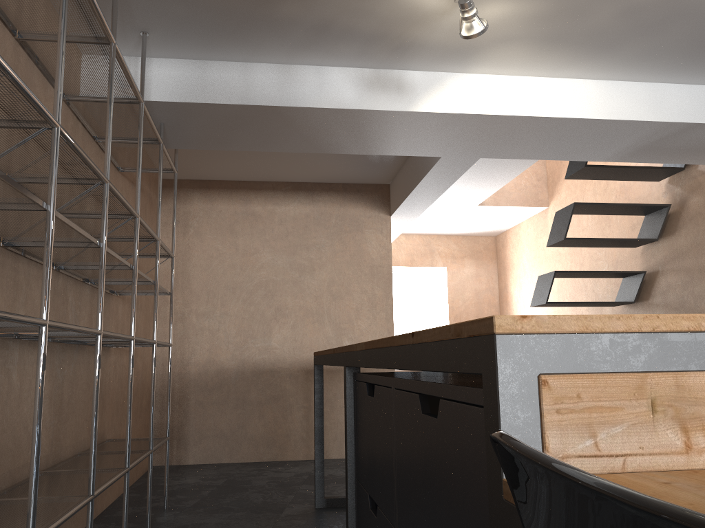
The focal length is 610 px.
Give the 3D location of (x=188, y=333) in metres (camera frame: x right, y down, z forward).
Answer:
(-1.47, 0.63, 5.48)

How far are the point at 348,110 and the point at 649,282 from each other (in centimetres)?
324

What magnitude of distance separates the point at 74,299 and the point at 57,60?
1.63 metres

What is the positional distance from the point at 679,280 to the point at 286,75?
3.45 meters

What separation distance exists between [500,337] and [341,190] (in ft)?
17.0

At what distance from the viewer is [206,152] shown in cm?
499

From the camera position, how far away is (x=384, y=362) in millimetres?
1528

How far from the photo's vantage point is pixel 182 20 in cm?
292

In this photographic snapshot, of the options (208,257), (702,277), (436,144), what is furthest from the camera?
(208,257)

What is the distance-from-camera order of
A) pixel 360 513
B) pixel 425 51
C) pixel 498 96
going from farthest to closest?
pixel 498 96 → pixel 425 51 → pixel 360 513

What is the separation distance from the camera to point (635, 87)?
11.9 ft

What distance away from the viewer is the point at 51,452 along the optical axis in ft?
9.14

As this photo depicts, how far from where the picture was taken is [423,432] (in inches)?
49.3

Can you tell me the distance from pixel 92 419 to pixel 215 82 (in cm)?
190

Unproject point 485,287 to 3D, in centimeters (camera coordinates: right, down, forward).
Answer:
(185, 34, 847)

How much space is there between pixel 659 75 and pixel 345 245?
306 centimetres

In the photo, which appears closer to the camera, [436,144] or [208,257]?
[436,144]

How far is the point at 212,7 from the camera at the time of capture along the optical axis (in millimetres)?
2805

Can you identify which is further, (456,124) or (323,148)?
(323,148)

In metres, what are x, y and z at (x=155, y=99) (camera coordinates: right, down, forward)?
(-1.04, -0.86, 3.23)

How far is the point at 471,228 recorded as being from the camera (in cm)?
807

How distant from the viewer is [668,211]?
4.84 metres

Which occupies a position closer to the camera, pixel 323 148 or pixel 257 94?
pixel 257 94
